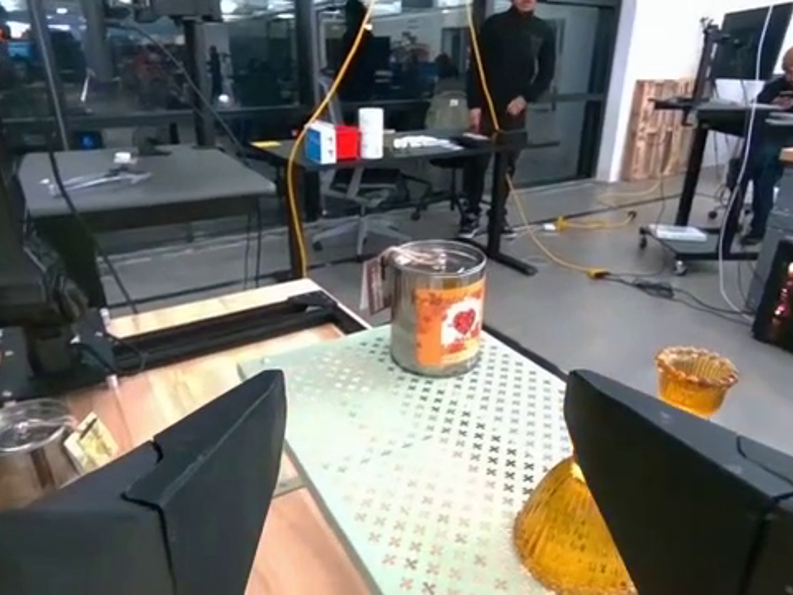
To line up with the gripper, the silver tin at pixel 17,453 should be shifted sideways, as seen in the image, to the right.
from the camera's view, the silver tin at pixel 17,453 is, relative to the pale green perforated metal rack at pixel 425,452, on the left.
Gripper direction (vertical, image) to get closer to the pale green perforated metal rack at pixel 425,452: down.
